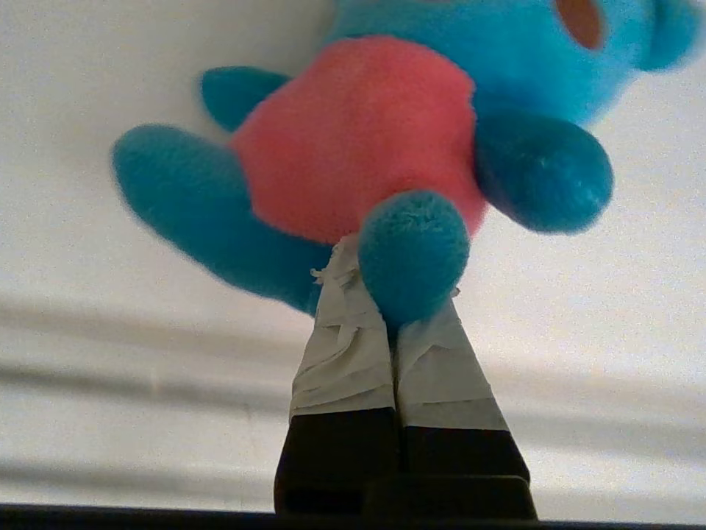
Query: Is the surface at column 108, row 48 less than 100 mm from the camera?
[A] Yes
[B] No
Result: B
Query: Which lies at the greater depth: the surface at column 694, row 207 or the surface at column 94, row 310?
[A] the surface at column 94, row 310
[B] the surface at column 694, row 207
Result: B
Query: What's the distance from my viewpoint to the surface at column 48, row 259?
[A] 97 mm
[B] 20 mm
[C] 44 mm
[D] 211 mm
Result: D
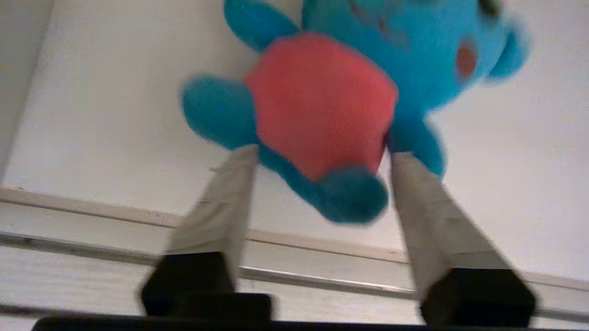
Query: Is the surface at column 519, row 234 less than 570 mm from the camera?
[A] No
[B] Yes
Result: B
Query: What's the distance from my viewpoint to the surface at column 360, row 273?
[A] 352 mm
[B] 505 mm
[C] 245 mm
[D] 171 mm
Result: C
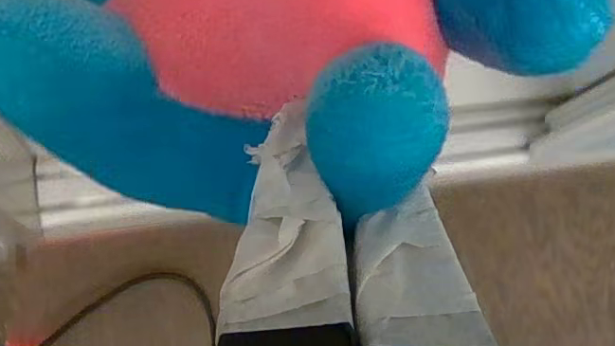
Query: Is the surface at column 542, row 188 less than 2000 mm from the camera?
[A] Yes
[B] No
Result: A
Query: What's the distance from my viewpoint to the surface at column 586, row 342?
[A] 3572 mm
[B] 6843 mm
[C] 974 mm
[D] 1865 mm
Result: C
